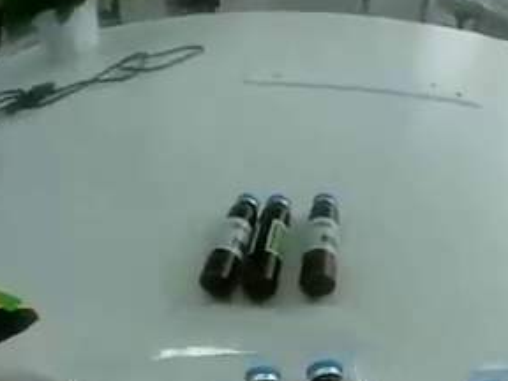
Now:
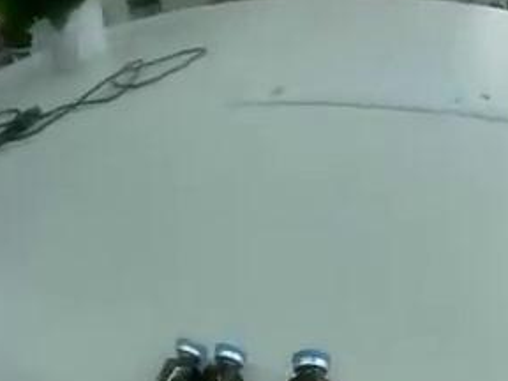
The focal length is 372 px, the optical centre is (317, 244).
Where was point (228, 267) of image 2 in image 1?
[268, 172]
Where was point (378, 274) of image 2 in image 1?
[376, 175]
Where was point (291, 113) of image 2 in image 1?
[292, 90]
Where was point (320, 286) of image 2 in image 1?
[338, 181]
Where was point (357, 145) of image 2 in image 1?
[346, 110]
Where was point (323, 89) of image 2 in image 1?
[313, 76]
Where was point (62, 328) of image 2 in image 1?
[126, 218]
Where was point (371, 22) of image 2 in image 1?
[341, 33]
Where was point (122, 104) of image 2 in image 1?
[133, 85]
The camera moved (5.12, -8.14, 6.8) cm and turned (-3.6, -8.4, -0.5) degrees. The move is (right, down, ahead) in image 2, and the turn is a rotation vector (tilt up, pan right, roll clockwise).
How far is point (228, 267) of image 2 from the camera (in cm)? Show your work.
Match in image 1: (268, 172)
Lens distortion: small
With the camera's turn undone = (268, 172) rotated by (3.6, 8.4, 0.5) degrees = (323, 148)
Disparity in y = 148 - 267 = -119 px
Pixels from centre = 148 - 244 = -96 px
Depth = (focal length * move down - pixels from centre * move ahead) / disparity = (372 * (-8.14) - (-96) * 6.8) / (-119) = (-3028.08 - (-652.8)) / (-119) = -2375.28 / (-119) = 20.0 cm
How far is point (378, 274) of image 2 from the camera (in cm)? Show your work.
Match in image 1: (376, 175)
Lens distortion: small
With the camera's turn undone = (376, 175) rotated by (3.6, 8.4, 0.5) degrees = (436, 148)
Disparity in y = 148 - 274 = -126 px
Pixels from centre = 148 - 244 = -96 px
Depth = (focal length * move down - pixels from centre * move ahead) / disparity = (372 * (-8.14) - (-96) * 6.8) / (-126) = (-3028.08 - (-652.8)) / (-126) = -2375.28 / (-126) = 18.9 cm
